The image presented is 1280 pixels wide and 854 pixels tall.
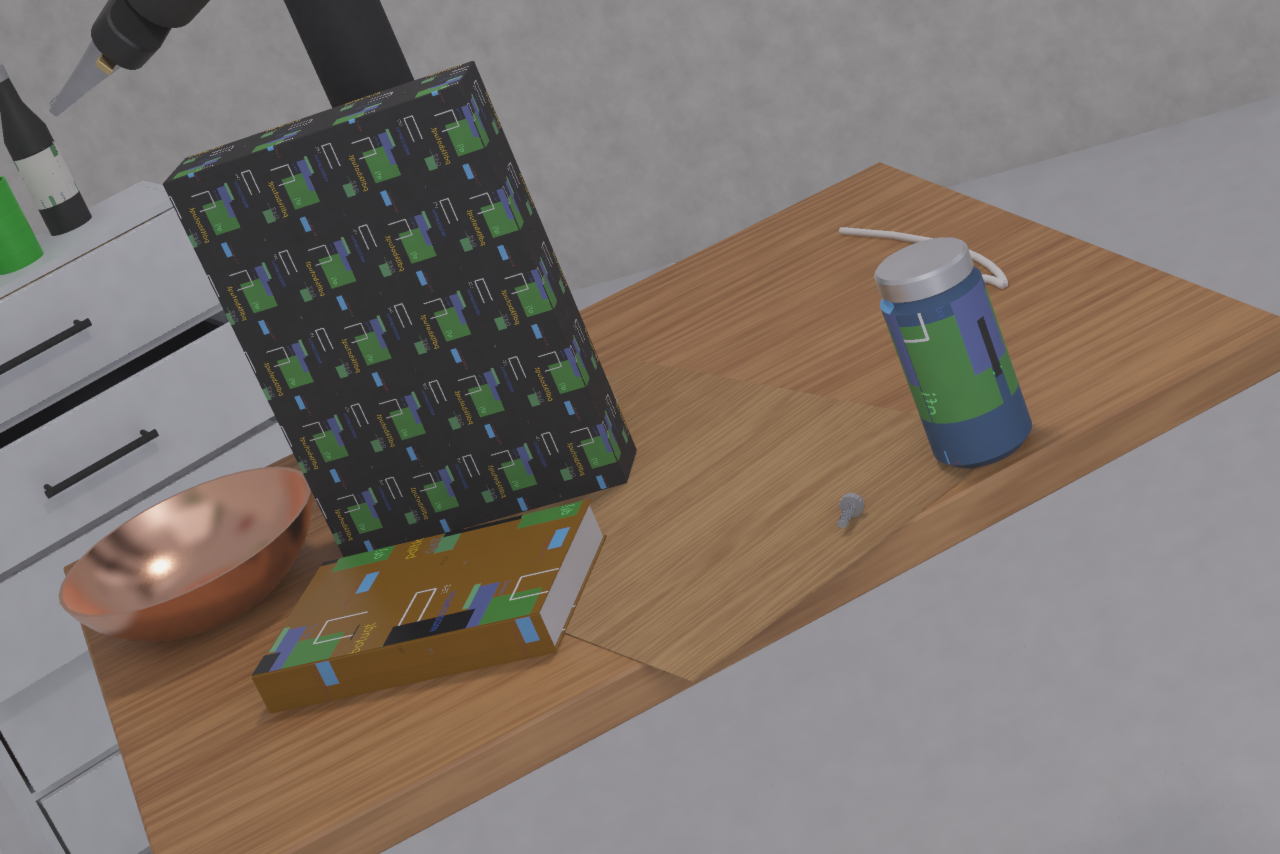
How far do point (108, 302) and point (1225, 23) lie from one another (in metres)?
2.118

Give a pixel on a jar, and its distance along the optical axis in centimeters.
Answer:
(952, 353), 130.0 centimeters

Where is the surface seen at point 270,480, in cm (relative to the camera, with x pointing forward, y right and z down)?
(161.8, -25.9, 3.7)

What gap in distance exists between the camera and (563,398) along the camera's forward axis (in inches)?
58.12

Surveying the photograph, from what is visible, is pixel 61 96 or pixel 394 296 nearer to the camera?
pixel 394 296

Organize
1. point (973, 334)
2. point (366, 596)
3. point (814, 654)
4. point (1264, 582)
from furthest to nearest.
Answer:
point (814, 654) > point (1264, 582) > point (366, 596) > point (973, 334)

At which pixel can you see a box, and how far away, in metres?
[405, 313], 1.464 metres

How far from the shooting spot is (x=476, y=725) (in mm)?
1287

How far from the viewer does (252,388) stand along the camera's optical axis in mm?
3079

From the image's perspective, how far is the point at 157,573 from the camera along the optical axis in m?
1.619

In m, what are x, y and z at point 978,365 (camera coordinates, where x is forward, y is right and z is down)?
(1.306, 0.191, -0.035)

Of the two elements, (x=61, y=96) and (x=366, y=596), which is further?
(x=61, y=96)

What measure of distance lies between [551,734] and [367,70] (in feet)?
1.592

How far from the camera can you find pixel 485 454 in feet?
4.929

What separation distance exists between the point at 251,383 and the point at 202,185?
165.5cm

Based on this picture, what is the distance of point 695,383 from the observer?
160.5 centimetres

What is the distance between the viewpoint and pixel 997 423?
1320 millimetres

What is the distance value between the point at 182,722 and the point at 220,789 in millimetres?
109

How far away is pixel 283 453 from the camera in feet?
10.269
